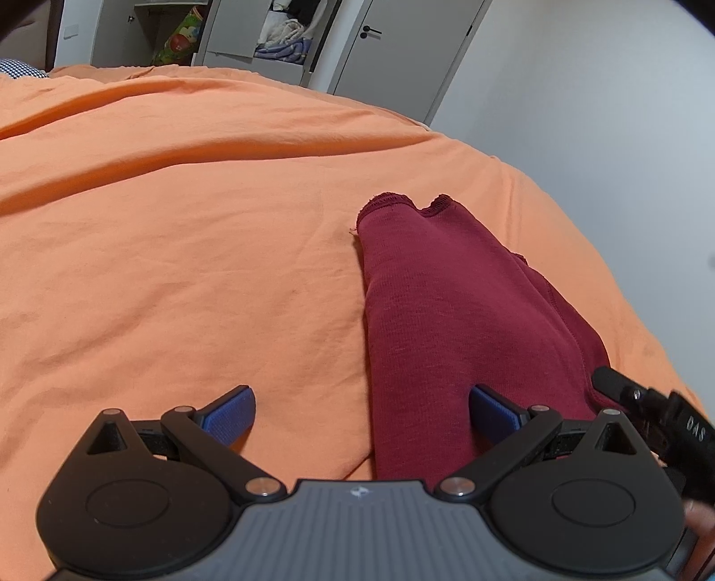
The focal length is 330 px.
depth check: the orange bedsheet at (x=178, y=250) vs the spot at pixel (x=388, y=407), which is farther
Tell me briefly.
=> Looks like the orange bedsheet at (x=178, y=250).
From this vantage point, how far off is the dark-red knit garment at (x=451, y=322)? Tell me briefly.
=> Estimated at 159 millimeters.
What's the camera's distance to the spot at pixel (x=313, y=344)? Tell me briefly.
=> The spot at pixel (x=313, y=344) sits about 171 millimeters away.
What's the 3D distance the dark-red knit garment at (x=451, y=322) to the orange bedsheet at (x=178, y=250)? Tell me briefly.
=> Around 163 millimeters, point to point.
